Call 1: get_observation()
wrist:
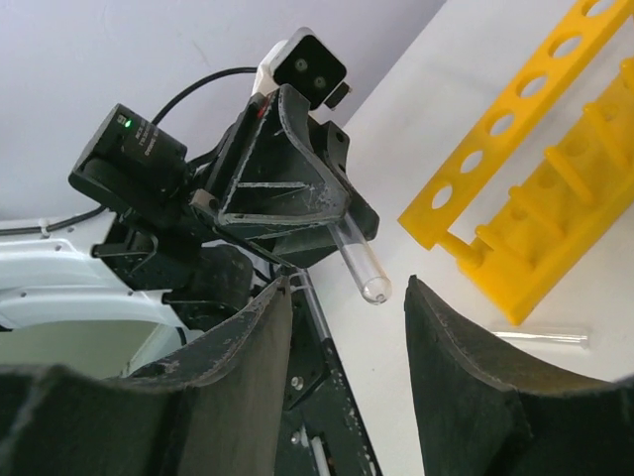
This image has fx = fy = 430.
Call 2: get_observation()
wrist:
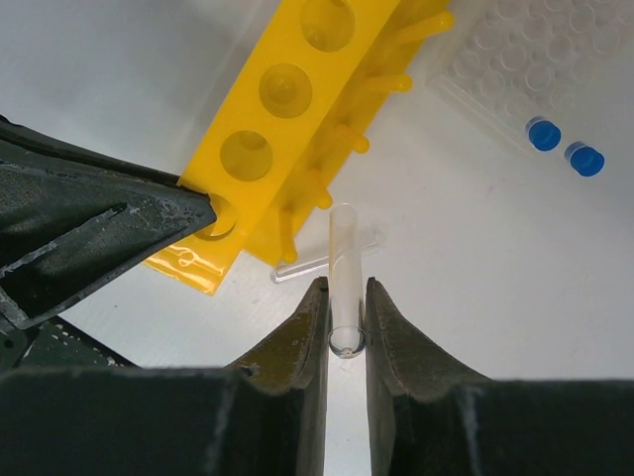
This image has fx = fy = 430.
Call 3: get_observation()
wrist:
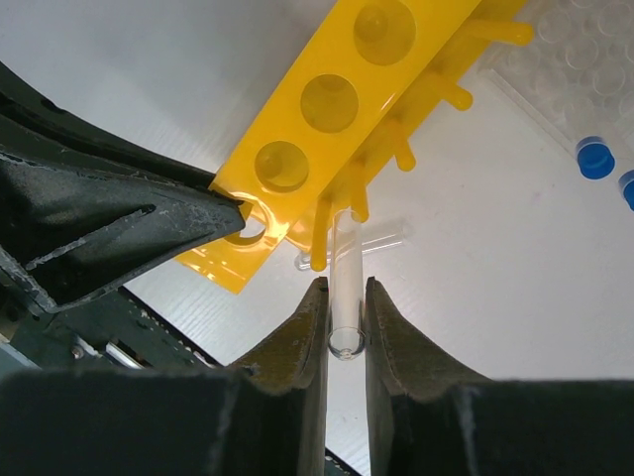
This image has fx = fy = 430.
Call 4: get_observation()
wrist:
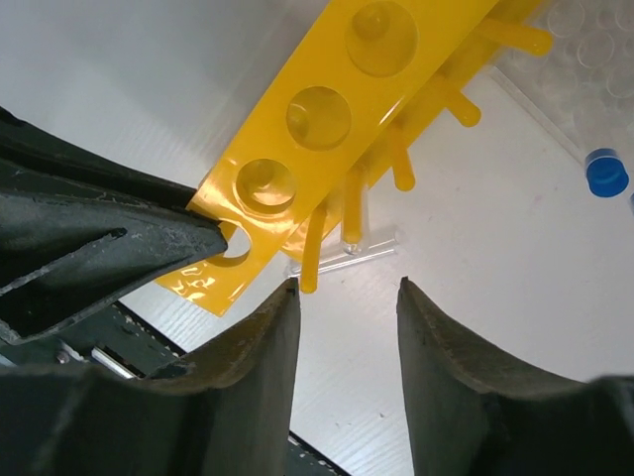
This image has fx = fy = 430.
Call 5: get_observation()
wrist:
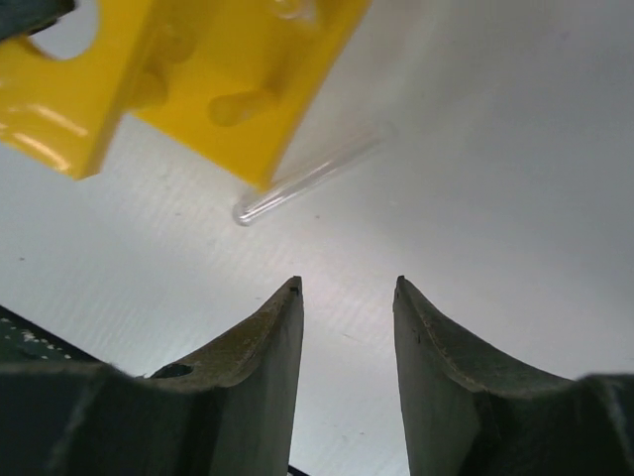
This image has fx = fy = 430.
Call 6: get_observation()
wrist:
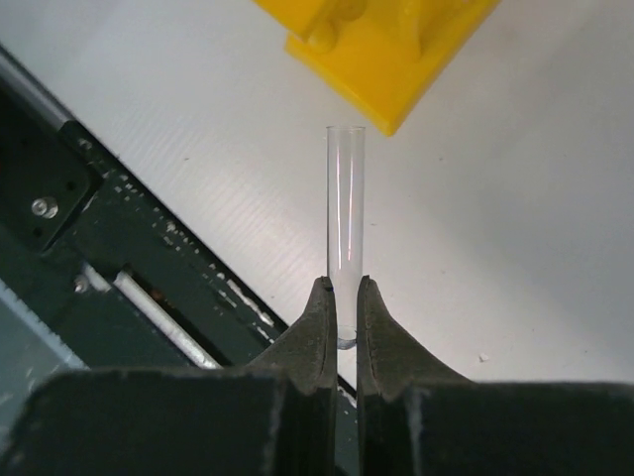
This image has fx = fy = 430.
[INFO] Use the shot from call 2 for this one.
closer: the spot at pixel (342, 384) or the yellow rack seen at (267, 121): yellow rack seen at (267, 121)
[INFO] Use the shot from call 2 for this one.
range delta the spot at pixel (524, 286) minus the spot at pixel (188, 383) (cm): 26
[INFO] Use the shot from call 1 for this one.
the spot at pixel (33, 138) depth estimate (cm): 63
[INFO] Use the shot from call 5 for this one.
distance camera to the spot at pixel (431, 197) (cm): 19
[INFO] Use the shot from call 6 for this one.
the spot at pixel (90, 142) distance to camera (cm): 28
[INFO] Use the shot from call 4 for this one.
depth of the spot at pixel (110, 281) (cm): 17
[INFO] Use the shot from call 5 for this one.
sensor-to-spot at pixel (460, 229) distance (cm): 20
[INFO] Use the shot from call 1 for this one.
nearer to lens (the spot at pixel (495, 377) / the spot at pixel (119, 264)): spot at pixel (495, 377)
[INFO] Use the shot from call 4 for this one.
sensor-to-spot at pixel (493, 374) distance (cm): 7
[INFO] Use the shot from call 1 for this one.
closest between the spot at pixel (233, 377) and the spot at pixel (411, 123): spot at pixel (233, 377)
